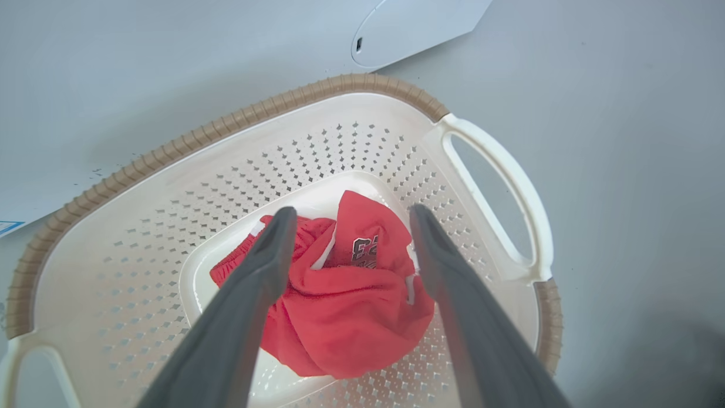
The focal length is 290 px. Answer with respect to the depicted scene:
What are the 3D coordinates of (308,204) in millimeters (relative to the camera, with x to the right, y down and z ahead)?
(-61, 0, 328)

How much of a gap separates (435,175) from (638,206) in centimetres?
28.5

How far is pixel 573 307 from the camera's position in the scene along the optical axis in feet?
1.090

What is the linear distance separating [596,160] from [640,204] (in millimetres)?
75

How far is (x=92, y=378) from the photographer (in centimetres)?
17.2

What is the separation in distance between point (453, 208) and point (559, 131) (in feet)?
0.683

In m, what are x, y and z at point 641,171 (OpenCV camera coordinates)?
(0.346, -0.041, 0.350)

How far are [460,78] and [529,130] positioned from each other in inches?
4.13

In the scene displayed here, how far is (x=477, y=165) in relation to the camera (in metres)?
0.333

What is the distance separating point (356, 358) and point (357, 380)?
46 mm

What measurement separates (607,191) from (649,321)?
0.161m

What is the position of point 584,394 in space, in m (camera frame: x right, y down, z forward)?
(0.253, 0.217, 0.324)

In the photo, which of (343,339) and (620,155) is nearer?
(343,339)

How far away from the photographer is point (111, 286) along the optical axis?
0.204 metres

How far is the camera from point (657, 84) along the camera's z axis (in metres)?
0.363

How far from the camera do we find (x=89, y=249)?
188mm

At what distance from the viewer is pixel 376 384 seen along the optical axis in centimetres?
24.6

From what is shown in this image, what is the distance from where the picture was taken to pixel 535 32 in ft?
1.205

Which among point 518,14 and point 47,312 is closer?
point 47,312

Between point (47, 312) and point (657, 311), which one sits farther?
point (657, 311)

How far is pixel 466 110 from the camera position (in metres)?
0.352
